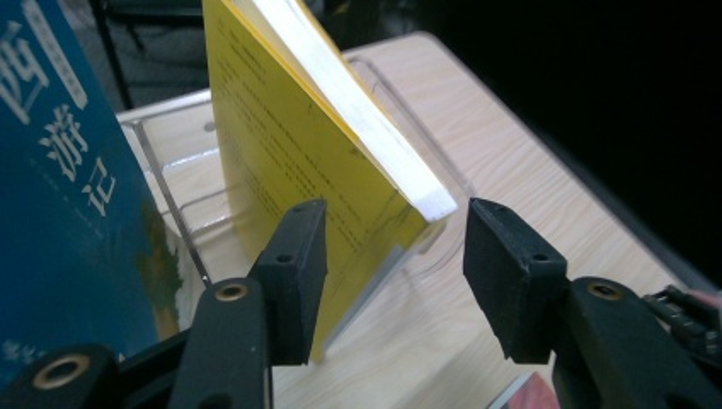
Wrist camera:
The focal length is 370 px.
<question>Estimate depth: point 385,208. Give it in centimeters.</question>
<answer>approx. 13.5 centimeters</answer>
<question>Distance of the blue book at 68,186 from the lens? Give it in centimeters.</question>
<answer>approx. 14.8 centimeters</answer>
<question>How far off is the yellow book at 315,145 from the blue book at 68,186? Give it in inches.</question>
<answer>approx. 4.0 inches</answer>
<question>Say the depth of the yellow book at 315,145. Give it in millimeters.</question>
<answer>approx. 151 millimeters</answer>
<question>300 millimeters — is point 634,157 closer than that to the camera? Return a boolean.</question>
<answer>false</answer>
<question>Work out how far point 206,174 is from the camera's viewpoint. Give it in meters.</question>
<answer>approx. 0.360 meters</answer>
